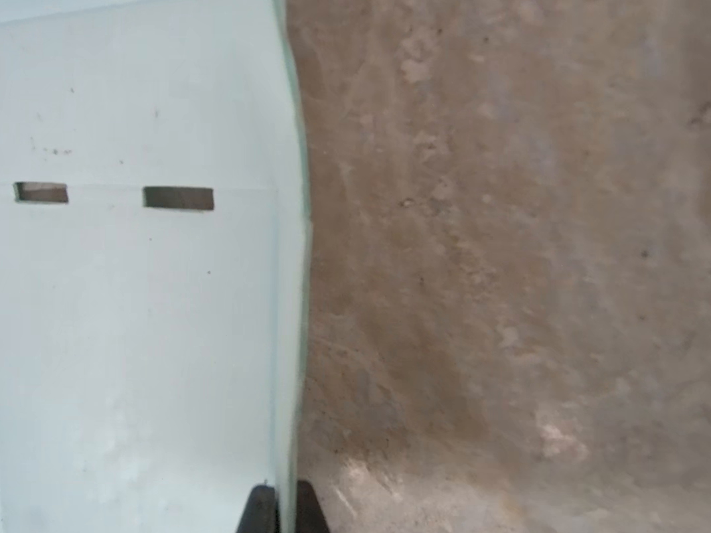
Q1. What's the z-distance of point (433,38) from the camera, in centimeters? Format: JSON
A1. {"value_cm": 10.0}

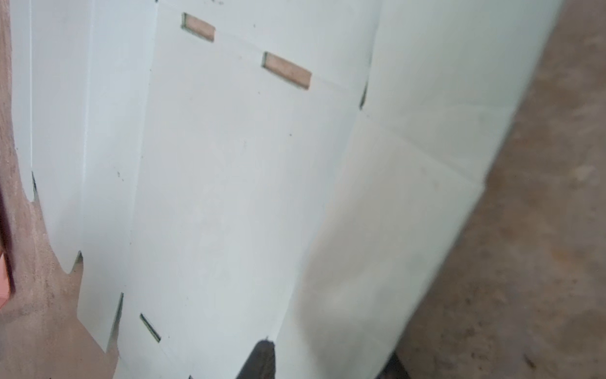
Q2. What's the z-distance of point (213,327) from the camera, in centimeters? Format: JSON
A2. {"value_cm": 14.0}

